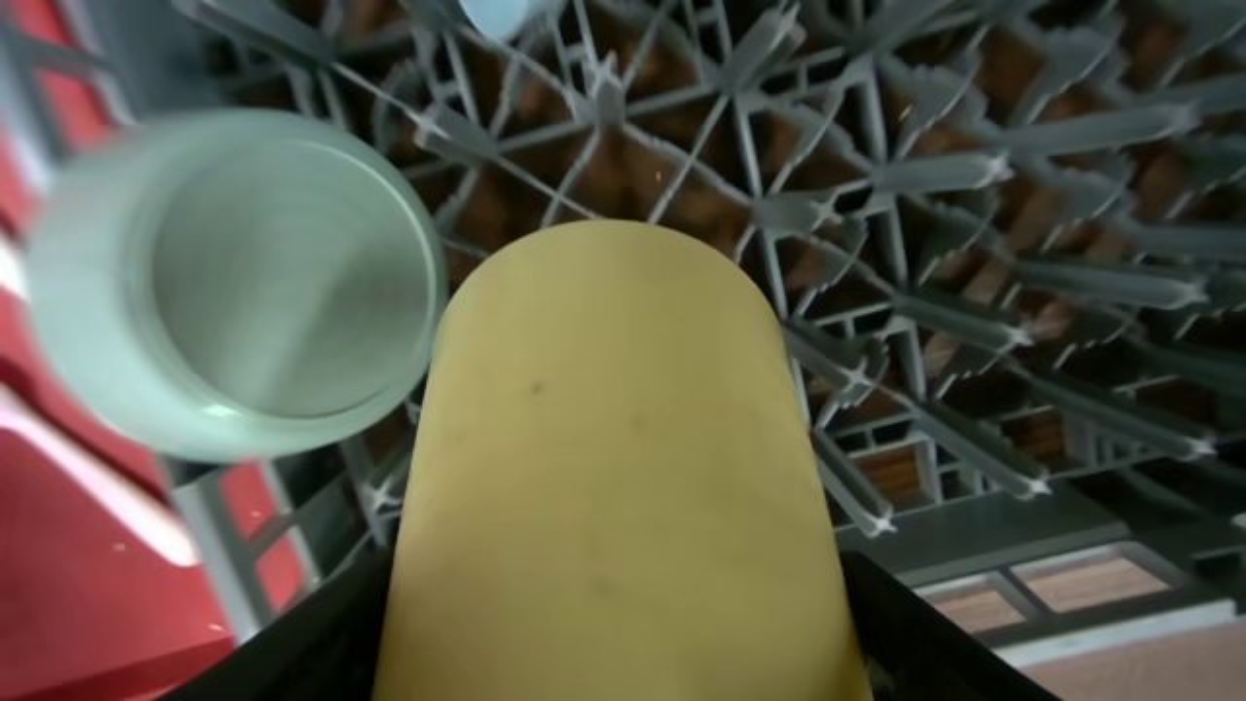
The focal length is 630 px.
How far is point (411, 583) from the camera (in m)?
0.08
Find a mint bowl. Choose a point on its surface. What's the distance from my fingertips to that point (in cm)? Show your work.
Where the fingertips would meet: pixel (615, 580), depth ~ 9.5 cm
Mint bowl: pixel (232, 283), depth ~ 16.7 cm
Forward = object depth - fingertip depth = 16.7 - 9.5 = 7.2 cm
Right of the fingertips ~ -10.2 cm
Down from the fingertips ~ -5.2 cm
Total distance = sqrt(forward**2 + right**2 + down**2) = sqrt(7.2**2 + (-10.2)**2 + (-5.2)**2) = 13.5 cm
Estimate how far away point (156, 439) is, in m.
0.18
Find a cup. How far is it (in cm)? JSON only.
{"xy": [606, 468], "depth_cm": 7.7}
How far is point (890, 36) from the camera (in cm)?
23.9
